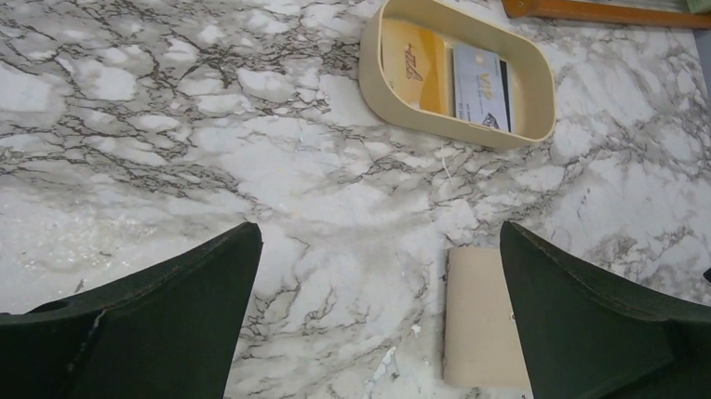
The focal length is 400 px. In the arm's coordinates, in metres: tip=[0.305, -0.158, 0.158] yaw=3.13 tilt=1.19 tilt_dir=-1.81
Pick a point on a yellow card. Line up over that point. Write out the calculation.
Yellow card: at (413, 70)
Going straight down, the gripper lands at: (278, 257)
Error right in the picture: about 0.097 m
Error up in the picture: about 0.159 m
Picture right, in the arm's axes = (cos(yaw), sin(yaw)) = (cos(3.13), sin(3.13)) = (-1.000, 0.012)
Picture up, in the arm's axes = (-sin(yaw), cos(yaw)) = (-0.012, -1.000)
Move = error right * picture right + error up * picture up = 0.097 * (-1.000, 0.012) + 0.159 * (-0.012, -1.000) = (-0.099, -0.158) m
New position = tip + move = (0.305, -0.158) + (-0.099, -0.158) = (0.206, -0.316) m
Length of the move = sqrt((-0.099)^2 + (-0.158)^2) = 0.186 m
Already lined up (within 0.02 m)? 0.186 >= 0.02, so no
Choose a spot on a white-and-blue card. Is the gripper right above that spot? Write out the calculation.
White-and-blue card: at (481, 86)
Going straight down, the gripper lands at: (278, 257)
Error right in the picture: about 0.170 m
Error up in the picture: about 0.162 m
Picture right, in the arm's axes = (cos(yaw), sin(yaw)) = (cos(3.13), sin(3.13)) = (-1.000, 0.012)
Picture up, in the arm's axes = (-sin(yaw), cos(yaw)) = (-0.012, -1.000)
Move = error right * picture right + error up * picture up = 0.170 * (-1.000, 0.012) + 0.162 * (-0.012, -1.000) = (-0.172, -0.160) m
New position = tip + move = (0.305, -0.158) + (-0.172, -0.160) = (0.133, -0.318) m
Length of the move = sqrt((-0.172)^2 + (-0.160)^2) = 0.235 m
Lined up (within 0.02 m)? 0.235 >= 0.02, so no
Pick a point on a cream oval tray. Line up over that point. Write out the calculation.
Cream oval tray: at (372, 73)
Going straight down, the gripper lands at: (278, 257)
Error right in the picture: about 0.048 m
Error up in the picture: about 0.131 m
Picture right, in the arm's axes = (cos(yaw), sin(yaw)) = (cos(3.13), sin(3.13)) = (-1.000, 0.012)
Picture up, in the arm's axes = (-sin(yaw), cos(yaw)) = (-0.012, -1.000)
Move = error right * picture right + error up * picture up = 0.048 * (-1.000, 0.012) + 0.131 * (-0.012, -1.000) = (-0.050, -0.130) m
New position = tip + move = (0.305, -0.158) + (-0.050, -0.130) = (0.255, -0.288) m
Length of the move = sqrt((-0.050)^2 + (-0.130)^2) = 0.139 m
Already lined up (within 0.02 m)? 0.139 >= 0.02, so no
